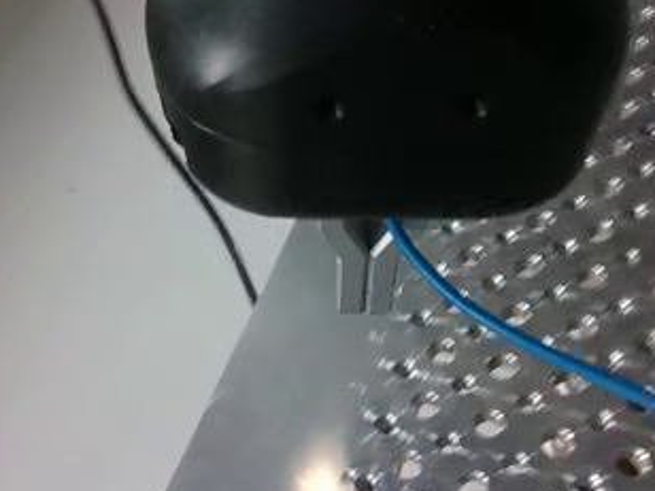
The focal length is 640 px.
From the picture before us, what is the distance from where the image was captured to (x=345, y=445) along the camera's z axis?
206 millimetres

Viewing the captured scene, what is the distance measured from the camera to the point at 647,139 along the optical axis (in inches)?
9.85

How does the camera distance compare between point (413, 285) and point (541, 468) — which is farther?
point (413, 285)

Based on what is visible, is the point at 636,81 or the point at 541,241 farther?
the point at 636,81

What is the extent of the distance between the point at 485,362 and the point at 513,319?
0.71 inches

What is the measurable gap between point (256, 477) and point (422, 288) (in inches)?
3.42

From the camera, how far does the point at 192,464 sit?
0.699 ft

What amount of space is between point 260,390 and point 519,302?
94mm

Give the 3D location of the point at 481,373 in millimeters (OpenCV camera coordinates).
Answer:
(50, 42, 210)

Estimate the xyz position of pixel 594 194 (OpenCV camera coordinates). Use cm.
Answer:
(9.8, -1.9, 24.1)

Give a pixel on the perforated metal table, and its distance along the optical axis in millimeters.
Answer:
(651, 245), 224 millimeters

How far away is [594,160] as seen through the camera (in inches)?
9.82

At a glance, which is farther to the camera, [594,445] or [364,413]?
[364,413]

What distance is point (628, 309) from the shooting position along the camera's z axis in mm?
212

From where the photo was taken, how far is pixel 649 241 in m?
0.225

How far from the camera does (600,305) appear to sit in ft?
0.707

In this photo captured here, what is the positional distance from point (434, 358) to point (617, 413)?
57mm

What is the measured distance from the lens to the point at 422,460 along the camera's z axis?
19.8cm
